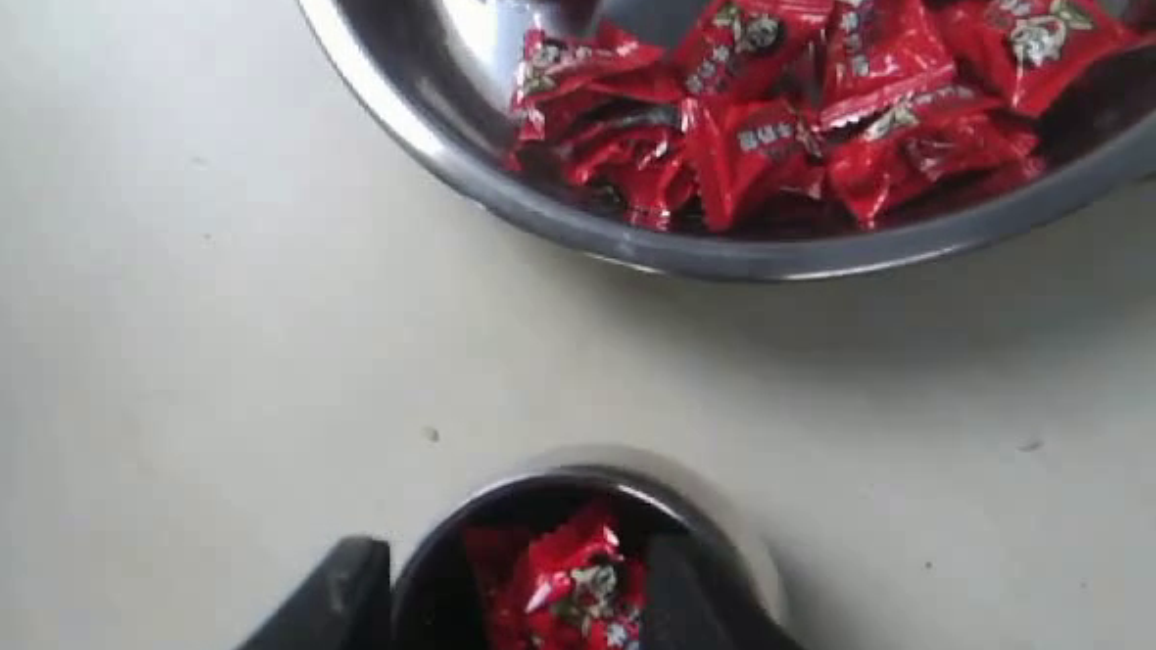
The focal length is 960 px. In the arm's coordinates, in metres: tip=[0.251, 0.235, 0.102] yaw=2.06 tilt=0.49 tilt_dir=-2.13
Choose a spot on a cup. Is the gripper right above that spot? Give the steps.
Cup: at (588, 474)
Going straight down, the gripper lands at: (585, 554)
Offset right in the image ≈ 0.001 m
Offset up in the image ≈ 0.013 m
Image right, in the arm's axes = (cos(yaw), sin(yaw)) = (cos(2.06), sin(2.06)) = (-0.470, 0.883)
Image up, in the arm's axes = (-sin(yaw), cos(yaw)) = (-0.883, -0.470)
Move = offset right × image right + offset up × image up = 0.001 × (-0.470, 0.883) + 0.013 × (-0.883, -0.470) = (-0.012, -0.005) m
Target = tip + move = (0.251, 0.235) + (-0.012, -0.005) = (0.239, 0.230) m
Distance to move = √((-0.012)² + (-0.005)²) = 0.013 m
Lined up (within 0.02 m)? 0.013 < 0.02, so yes
